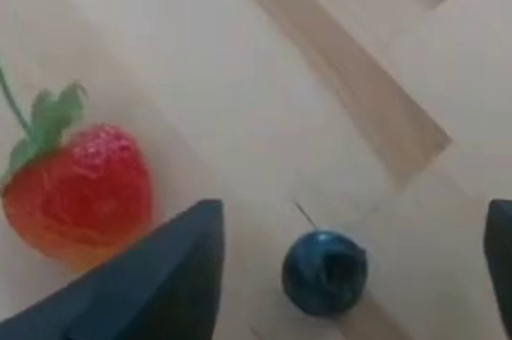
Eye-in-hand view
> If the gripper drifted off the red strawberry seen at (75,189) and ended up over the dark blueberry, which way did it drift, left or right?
right
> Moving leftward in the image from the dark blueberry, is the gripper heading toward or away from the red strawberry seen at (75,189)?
toward
